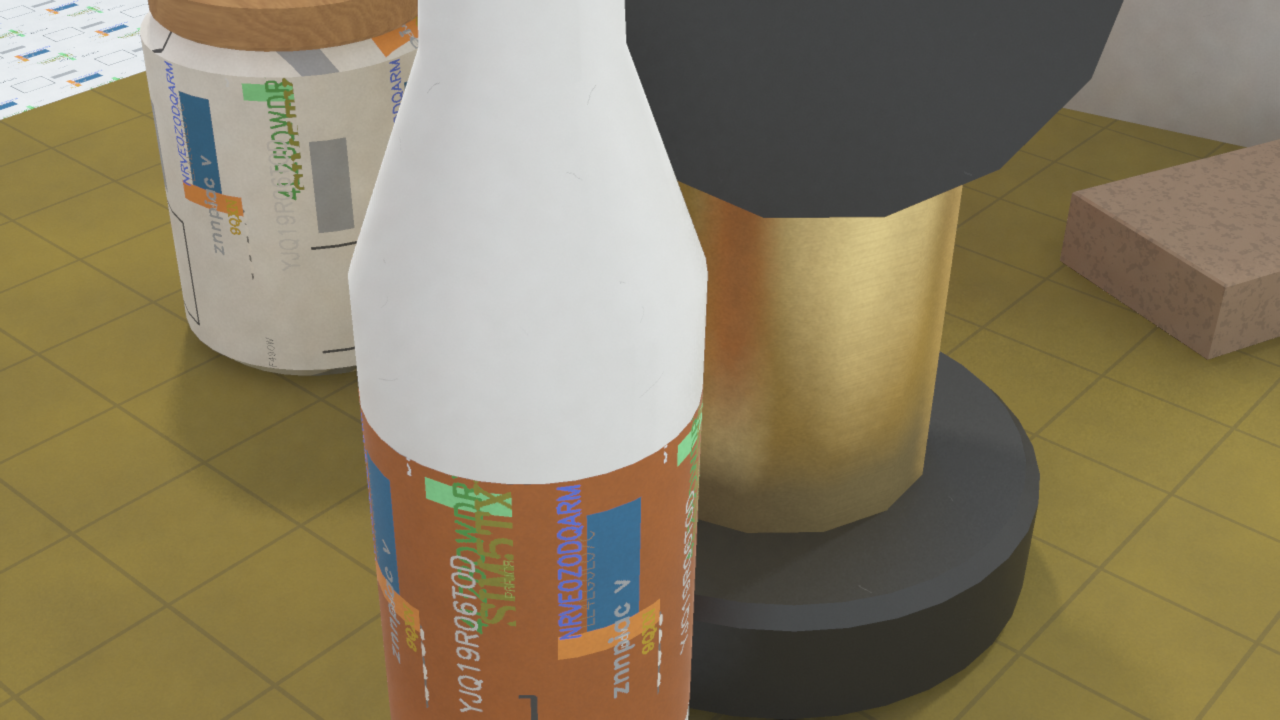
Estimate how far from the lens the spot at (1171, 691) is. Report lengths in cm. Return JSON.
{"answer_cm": 37.8}
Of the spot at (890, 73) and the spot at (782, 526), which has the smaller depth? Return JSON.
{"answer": "spot at (890, 73)"}
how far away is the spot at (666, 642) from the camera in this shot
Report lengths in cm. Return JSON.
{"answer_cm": 28.9}
